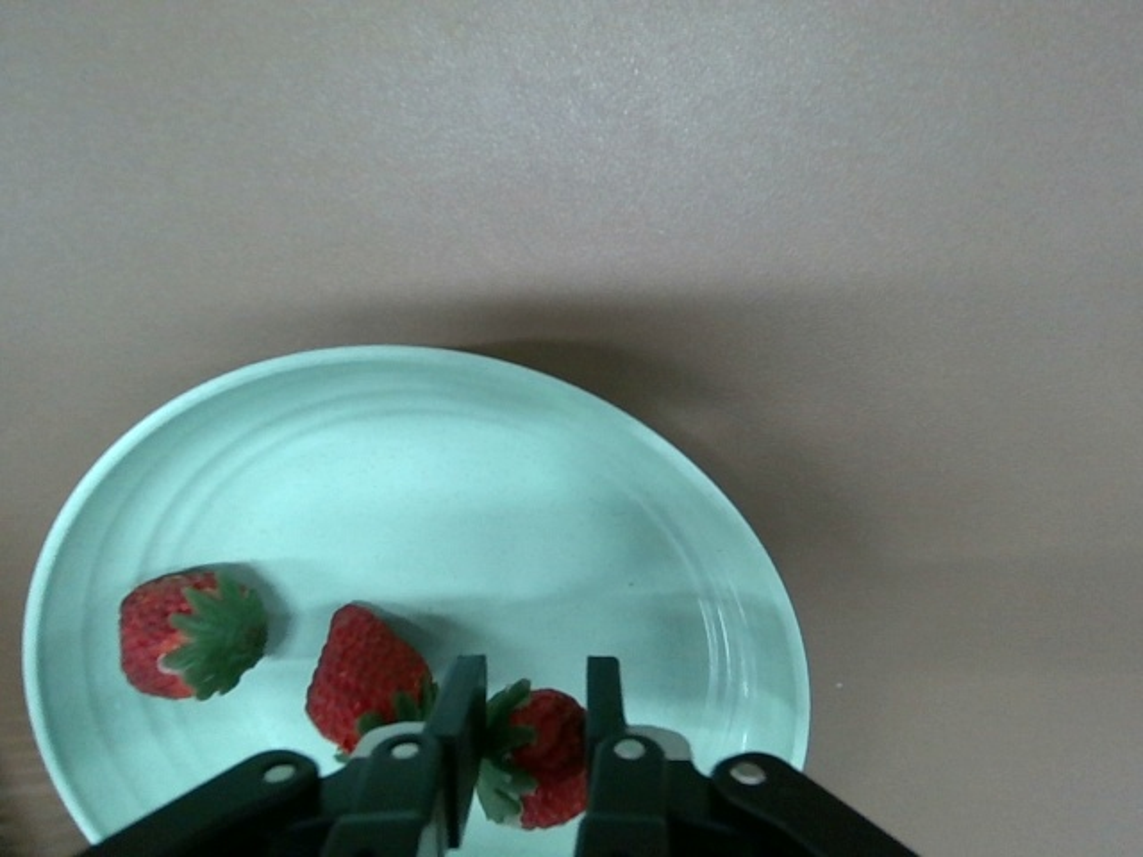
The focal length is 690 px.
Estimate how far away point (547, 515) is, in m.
0.181
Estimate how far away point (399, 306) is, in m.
0.171
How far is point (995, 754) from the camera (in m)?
0.204
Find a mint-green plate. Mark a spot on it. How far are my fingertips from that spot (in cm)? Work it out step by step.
Where the fingertips would meet: pixel (533, 697), depth ≈ 16.4 cm
Mint-green plate: pixel (461, 491), depth ≈ 18.1 cm
Ahead = object depth - fingertip depth = 18.1 - 16.4 = 1.7 cm
Right of the fingertips ≈ -2.0 cm
Down from the fingertips ≈ -4.8 cm
Straight-line distance = sqrt(ahead^2 + right^2 + down^2) = sqrt(1.7^2 + (-2.0)^2 + (-4.8)^2) = 5.5 cm
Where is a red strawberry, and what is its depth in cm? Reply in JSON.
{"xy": [370, 682], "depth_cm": 16.9}
